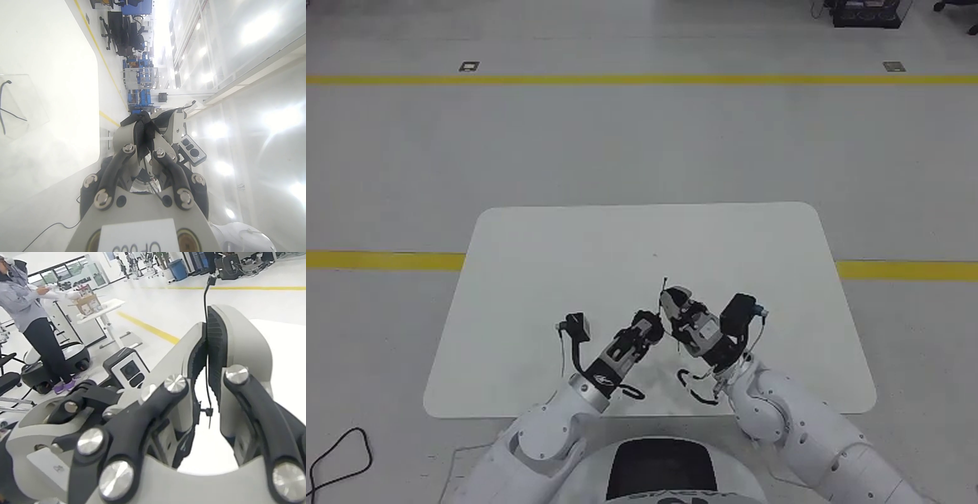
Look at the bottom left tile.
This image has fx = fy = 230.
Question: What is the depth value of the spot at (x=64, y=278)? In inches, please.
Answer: 252.9 in from the camera.

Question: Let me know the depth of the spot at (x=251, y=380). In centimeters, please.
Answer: Depth: 8.4 cm.

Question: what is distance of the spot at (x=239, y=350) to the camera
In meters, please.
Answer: Roughly 0.094 m.

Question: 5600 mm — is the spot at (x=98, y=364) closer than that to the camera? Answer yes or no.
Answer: yes

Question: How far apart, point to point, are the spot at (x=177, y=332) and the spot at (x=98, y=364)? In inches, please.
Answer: Estimated: 41.6 in.

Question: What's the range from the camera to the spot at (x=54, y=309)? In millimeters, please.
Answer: 3310 mm.

